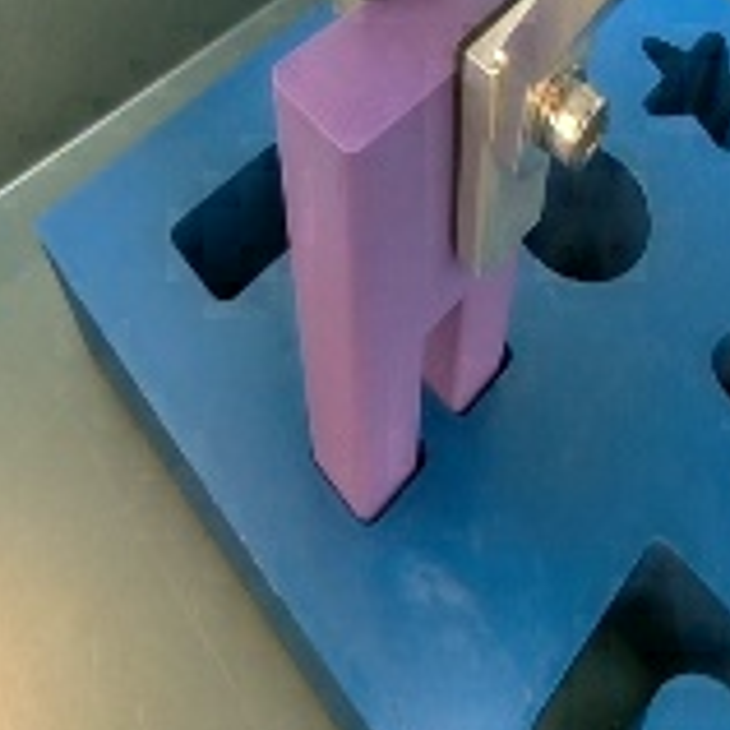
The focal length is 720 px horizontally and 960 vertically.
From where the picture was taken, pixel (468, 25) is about 12 centimetres away.
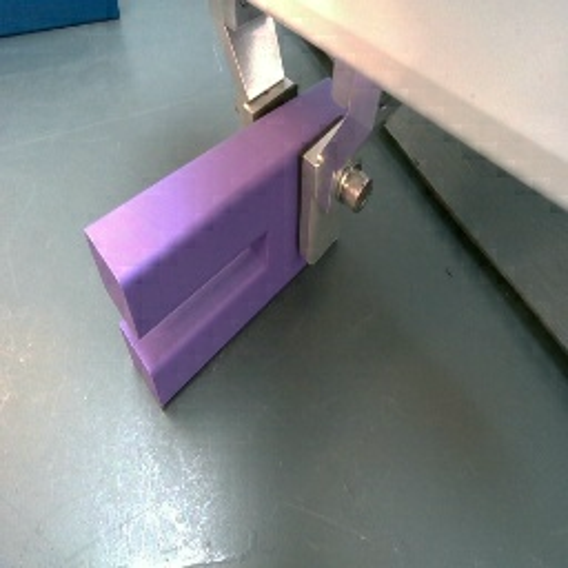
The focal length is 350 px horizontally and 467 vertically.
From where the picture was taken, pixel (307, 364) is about 14 centimetres away.
